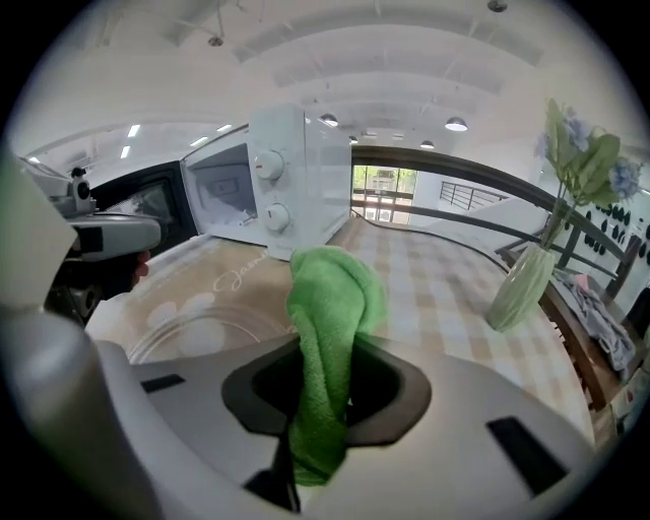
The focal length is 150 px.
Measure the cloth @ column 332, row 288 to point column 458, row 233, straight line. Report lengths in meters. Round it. 0.59 meters
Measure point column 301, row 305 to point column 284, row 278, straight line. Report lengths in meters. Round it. 0.16 meters
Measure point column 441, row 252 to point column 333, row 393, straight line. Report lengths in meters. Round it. 0.39 meters
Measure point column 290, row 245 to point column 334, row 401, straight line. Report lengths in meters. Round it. 0.22 meters
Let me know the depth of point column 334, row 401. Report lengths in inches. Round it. 3 inches
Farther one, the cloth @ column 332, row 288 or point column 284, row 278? Point column 284, row 278
